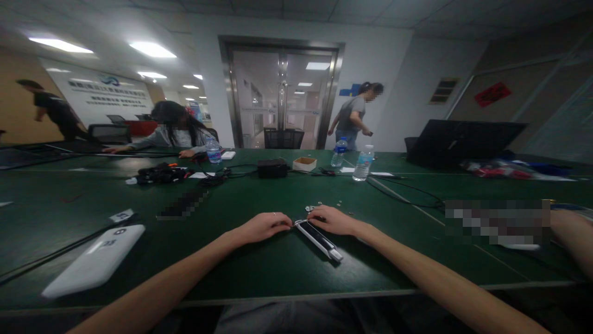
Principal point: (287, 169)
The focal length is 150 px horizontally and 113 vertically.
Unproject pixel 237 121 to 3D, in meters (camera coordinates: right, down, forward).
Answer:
(-0.950, -1.208, 2.798)

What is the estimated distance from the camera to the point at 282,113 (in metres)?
2.660

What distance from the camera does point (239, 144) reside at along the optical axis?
3042mm

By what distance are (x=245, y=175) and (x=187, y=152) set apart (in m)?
0.573

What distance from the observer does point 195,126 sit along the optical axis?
1269mm

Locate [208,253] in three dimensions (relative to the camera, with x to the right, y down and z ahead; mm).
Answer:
(-147, 206, 273)

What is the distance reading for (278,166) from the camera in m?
0.691

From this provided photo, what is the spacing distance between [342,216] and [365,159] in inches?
16.95

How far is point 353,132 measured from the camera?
1798 mm

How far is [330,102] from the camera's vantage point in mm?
2646

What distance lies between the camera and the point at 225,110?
2549 millimetres

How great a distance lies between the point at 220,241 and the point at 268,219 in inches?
4.16

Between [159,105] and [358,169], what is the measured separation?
4.606 ft

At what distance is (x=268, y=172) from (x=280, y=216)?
0.368 m

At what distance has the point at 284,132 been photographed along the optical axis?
281.5cm

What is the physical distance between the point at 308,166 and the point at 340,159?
0.727 feet

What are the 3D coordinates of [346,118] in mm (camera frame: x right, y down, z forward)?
(722, -825, 1786)

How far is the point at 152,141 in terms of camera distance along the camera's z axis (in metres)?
1.295
